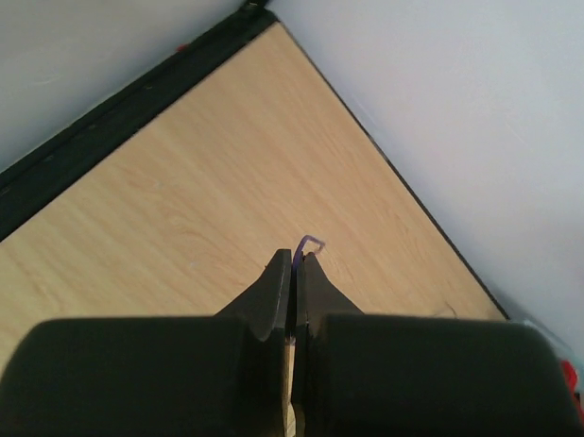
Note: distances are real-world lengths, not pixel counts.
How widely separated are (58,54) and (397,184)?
550 mm

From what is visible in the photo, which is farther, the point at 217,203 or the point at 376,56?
the point at 376,56

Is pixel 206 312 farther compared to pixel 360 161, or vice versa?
pixel 360 161

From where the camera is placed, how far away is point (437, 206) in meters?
0.745

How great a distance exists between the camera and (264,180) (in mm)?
504

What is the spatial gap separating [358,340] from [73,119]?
1.466ft

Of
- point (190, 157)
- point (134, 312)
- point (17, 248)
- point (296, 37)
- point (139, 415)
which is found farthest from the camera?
point (296, 37)

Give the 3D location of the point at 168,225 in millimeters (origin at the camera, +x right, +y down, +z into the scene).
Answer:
(-137, 7, 411)

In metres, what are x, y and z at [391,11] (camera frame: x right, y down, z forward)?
(0.144, -0.300, 0.531)

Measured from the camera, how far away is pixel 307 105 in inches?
23.07

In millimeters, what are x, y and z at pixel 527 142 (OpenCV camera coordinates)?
(366, -117, 567)

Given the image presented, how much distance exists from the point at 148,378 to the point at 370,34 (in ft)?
2.061

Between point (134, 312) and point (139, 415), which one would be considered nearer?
point (139, 415)

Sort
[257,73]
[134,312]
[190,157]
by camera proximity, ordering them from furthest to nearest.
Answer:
[257,73] > [190,157] > [134,312]

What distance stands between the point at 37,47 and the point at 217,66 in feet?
0.829

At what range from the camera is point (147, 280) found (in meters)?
0.386

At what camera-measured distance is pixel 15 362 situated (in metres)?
0.032

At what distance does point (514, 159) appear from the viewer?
0.595 metres

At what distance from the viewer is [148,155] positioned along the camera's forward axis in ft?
1.360

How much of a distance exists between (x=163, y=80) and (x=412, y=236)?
0.486 meters

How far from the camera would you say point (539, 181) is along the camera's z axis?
0.602 meters

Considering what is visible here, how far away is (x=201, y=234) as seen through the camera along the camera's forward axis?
0.433m
